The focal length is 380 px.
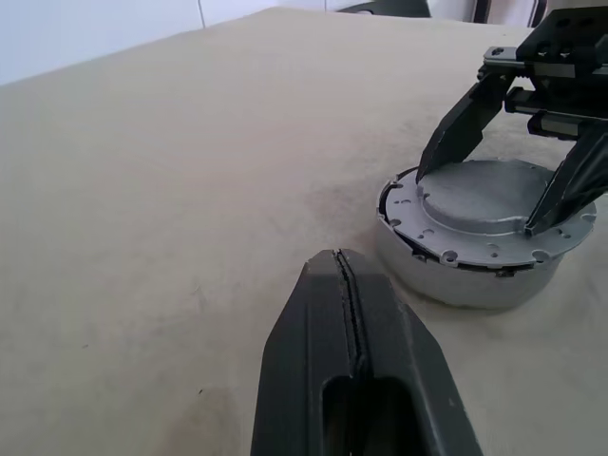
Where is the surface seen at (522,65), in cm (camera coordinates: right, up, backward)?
(11.3, 8.5, -18.6)

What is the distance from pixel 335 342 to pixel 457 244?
4.70 inches

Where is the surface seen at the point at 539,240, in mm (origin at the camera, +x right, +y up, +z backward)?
(101, -5, -156)

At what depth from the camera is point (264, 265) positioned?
0.195m

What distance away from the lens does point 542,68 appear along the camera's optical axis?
0.590ft

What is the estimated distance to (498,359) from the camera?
14.5 centimetres

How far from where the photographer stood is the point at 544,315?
159 mm

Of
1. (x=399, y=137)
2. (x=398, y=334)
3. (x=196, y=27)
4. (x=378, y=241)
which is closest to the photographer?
(x=398, y=334)

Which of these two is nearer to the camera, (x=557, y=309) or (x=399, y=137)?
(x=557, y=309)

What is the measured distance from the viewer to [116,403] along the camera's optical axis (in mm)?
142

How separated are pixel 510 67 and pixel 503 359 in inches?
5.81

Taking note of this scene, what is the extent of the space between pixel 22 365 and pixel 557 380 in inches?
8.63

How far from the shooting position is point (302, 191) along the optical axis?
24.6 centimetres

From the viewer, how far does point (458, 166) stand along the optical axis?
0.204 m

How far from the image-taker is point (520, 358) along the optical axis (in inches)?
5.68

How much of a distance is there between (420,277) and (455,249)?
2.1cm

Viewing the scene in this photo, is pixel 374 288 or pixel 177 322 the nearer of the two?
pixel 374 288

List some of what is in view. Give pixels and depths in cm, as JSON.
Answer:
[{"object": "motor housing", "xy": [470, 283], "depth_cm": 15.8}]
